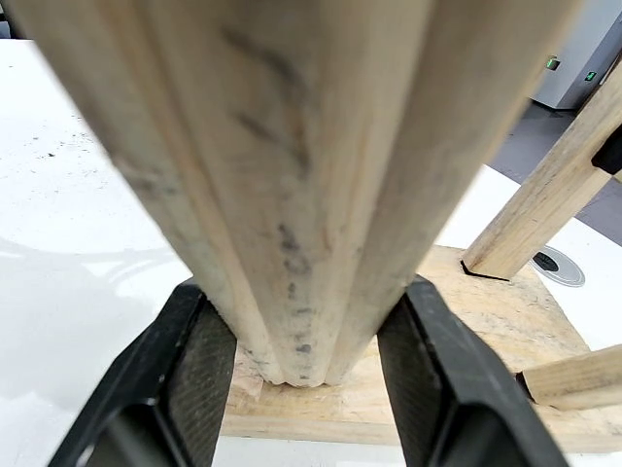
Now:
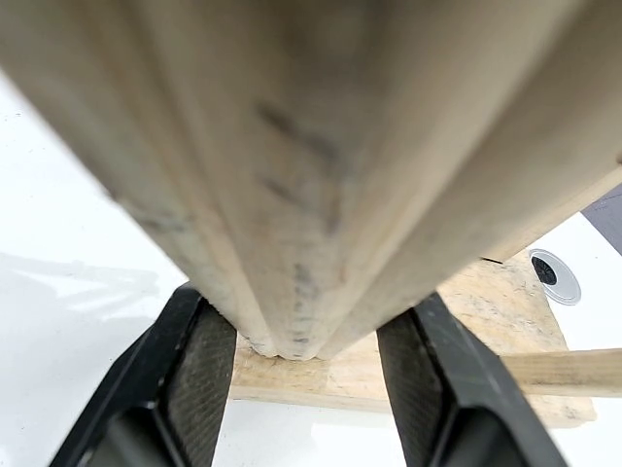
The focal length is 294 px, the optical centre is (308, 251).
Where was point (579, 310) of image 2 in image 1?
[586, 293]
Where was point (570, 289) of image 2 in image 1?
[573, 273]
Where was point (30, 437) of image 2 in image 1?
out of view
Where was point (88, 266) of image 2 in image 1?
[138, 309]
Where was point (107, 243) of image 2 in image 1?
[152, 289]
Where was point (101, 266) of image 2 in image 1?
[149, 308]
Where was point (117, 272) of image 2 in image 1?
hidden
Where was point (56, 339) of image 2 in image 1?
hidden
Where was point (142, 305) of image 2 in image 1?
hidden
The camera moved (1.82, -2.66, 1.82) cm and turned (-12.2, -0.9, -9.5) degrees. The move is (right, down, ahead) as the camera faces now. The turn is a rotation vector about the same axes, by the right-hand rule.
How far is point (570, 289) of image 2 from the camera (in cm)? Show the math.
Match in image 1: (573, 273)
Lens distortion: small
With the camera's turn undone = (573, 273) rotated by (12.2, 0.9, 9.5) degrees = (577, 255)
Parallax in y = 255 - 289 = -34 px
Pixels from centre = 255 - 251 = 4 px
Depth = (focal length * move down - pixels from centre * move ahead) / parallax = (294 * (-2.66) - 4 * 1.82) / (-34) = (-782.04 - 7.28) / (-34) = -789.32 / (-34) = 23.2 cm
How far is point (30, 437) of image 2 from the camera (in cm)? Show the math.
Match in image 1: out of view, so can't triangulate
Depth by eye ≈ 11.3 cm
